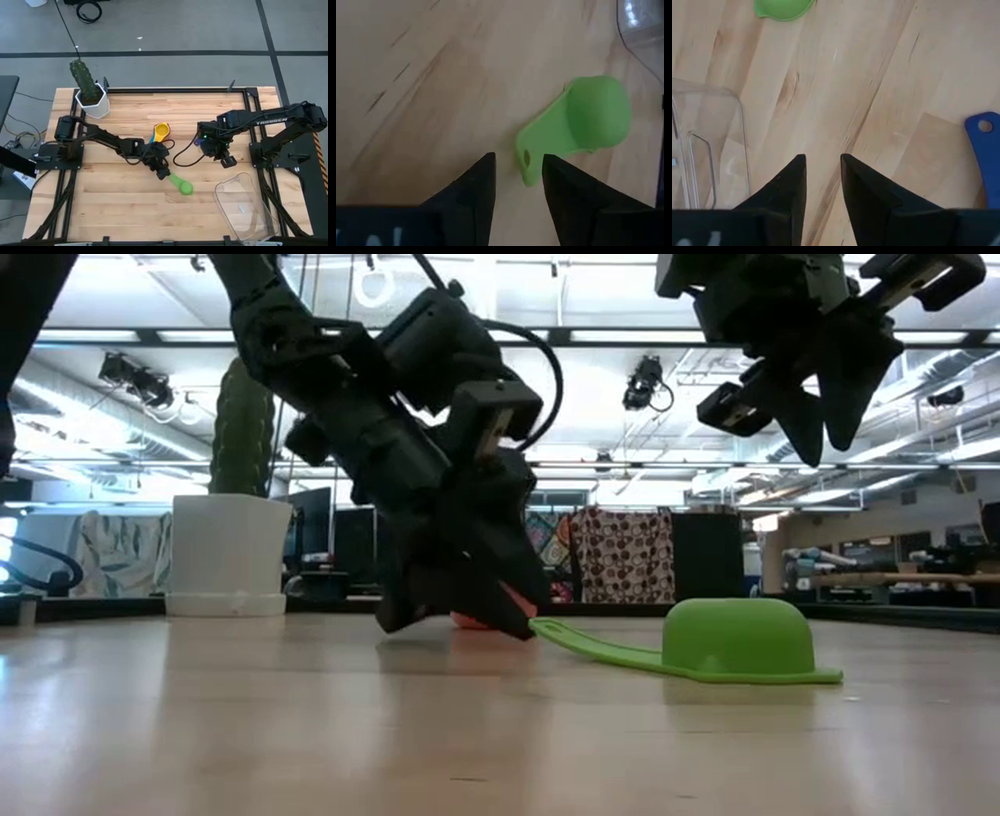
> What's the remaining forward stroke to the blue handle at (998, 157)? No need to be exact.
7 centimetres.
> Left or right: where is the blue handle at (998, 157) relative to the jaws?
Right.
